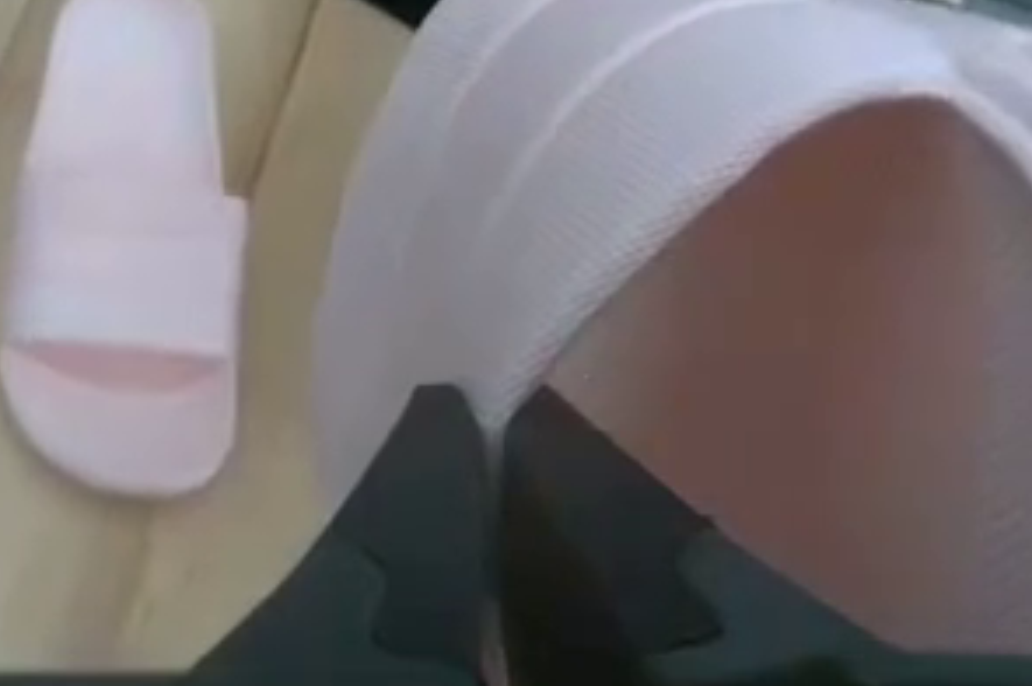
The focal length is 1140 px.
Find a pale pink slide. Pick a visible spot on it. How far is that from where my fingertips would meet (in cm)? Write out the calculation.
Where the fingertips would meet: at (491, 422), depth ~ 10.9 cm
Pale pink slide: at (120, 344), depth ~ 46.4 cm
Ahead = object depth - fingertip depth = 46.4 - 10.9 = 35.5 cm
Right of the fingertips ~ -11.7 cm
Down from the fingertips ~ 2.9 cm
Distance = sqrt(ahead**2 + right**2 + down**2) = sqrt(35.5**2 + (-11.7)**2 + 2.9**2) = 37.5 cm
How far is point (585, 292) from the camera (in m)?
0.100
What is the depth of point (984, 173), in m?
0.117
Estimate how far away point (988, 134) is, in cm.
11.5
